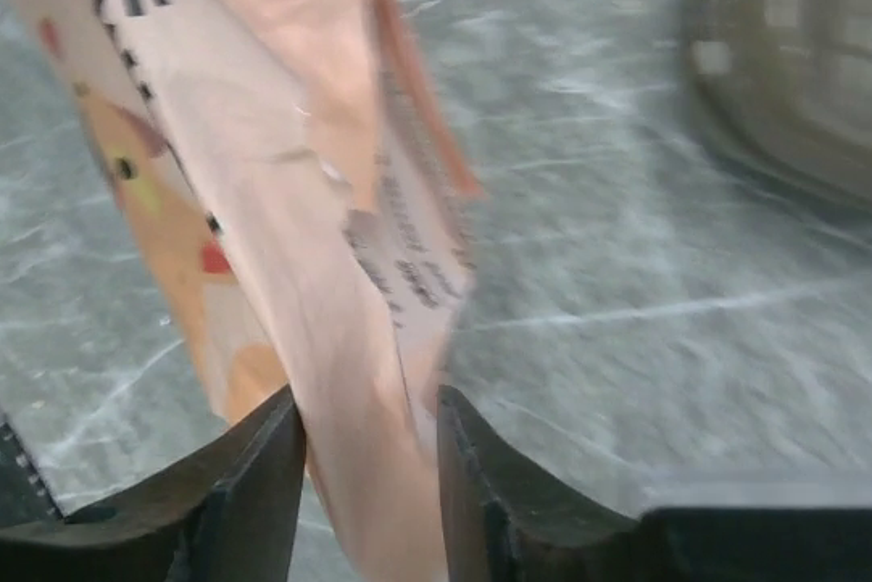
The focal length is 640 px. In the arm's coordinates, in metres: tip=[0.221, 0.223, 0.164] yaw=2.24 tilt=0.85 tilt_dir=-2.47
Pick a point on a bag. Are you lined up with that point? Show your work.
Bag: pixel (289, 176)
Going straight down, the gripper lands at: (369, 400)
Gap right in the picture ~ -0.016 m
Gap up in the picture ~ 0.049 m
Picture right, in the arm's axes = (cos(yaw), sin(yaw)) = (cos(2.24), sin(2.24)) = (-0.620, 0.784)
Picture up, in the arm's axes = (-sin(yaw), cos(yaw)) = (-0.784, -0.620)
Move = gap right * picture right + gap up * picture up = -0.016 * (-0.620, 0.784) + 0.049 * (-0.784, -0.620) = (-0.028, -0.043) m
New position = tip + move = (0.221, 0.223) + (-0.028, -0.043) = (0.193, 0.180) m
Distance to move = sqrt((-0.028)**2 + (-0.043)**2) = 0.051 m
Lined up (within 0.02 m)? 0.051 >= 0.02, so no
